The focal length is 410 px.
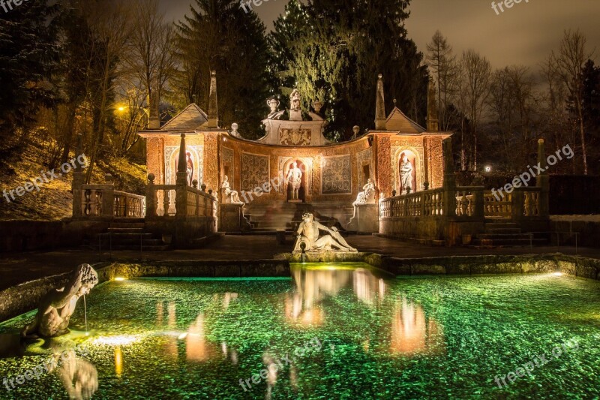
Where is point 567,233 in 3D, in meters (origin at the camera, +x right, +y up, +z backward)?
(8.03, -0.99, -12.41)

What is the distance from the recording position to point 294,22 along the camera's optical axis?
1442 inches

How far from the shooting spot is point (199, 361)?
11.0 feet

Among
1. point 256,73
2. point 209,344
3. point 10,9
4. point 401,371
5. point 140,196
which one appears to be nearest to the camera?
point 401,371

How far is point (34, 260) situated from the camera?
26.7 ft

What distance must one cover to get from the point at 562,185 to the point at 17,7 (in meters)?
25.7

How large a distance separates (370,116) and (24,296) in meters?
28.2

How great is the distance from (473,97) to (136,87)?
89.6ft

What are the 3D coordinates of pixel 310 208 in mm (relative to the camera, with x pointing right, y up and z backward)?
(605, -459, -22984)

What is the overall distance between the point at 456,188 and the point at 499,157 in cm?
2808

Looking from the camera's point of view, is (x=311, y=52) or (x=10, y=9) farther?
(x=311, y=52)

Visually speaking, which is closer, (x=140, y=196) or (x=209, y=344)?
(x=209, y=344)

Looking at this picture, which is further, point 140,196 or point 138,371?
point 140,196

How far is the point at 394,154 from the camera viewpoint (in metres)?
22.8

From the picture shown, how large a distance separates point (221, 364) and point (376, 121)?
19.9m

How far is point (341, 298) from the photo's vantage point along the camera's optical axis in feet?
19.0

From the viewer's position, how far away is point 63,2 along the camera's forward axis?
18.0m

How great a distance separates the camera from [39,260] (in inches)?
314

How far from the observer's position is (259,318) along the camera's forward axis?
4711mm

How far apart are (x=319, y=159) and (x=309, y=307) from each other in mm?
19812

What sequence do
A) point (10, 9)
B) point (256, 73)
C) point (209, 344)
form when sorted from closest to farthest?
point (209, 344), point (10, 9), point (256, 73)

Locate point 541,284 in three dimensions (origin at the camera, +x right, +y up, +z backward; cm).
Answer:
(392, -137, -670)

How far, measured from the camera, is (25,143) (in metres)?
21.3
